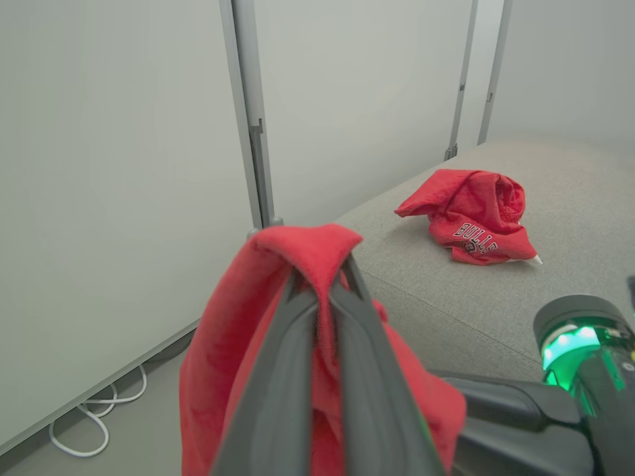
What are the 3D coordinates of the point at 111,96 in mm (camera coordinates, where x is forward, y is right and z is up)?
(509, -326, 225)

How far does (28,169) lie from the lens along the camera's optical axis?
0.47 meters

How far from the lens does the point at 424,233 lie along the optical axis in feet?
1.73

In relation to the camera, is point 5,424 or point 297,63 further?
point 297,63

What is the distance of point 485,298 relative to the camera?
40.4 cm

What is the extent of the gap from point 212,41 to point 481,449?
27.60 inches

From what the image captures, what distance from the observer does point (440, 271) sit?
452 mm

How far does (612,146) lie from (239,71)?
126.4cm

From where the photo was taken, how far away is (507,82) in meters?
1.24

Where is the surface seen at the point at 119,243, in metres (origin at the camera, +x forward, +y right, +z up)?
(0.597, -0.360, -0.010)

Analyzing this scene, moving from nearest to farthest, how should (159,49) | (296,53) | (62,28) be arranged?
(62,28)
(159,49)
(296,53)

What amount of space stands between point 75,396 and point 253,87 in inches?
28.06

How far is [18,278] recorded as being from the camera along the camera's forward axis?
50.2 centimetres

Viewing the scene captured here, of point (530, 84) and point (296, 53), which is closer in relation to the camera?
point (296, 53)

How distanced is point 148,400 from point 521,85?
1.59 meters

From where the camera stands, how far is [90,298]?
0.59 m

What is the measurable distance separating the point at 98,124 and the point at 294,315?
1.931 feet

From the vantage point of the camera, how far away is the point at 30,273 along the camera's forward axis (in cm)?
51.1

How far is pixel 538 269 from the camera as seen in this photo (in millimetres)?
429

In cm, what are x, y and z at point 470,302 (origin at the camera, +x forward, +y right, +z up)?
(40.8, 19.9, -8.4)

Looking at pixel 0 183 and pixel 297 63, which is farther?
pixel 297 63

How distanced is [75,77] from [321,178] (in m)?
0.61

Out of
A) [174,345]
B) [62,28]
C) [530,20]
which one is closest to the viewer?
[62,28]
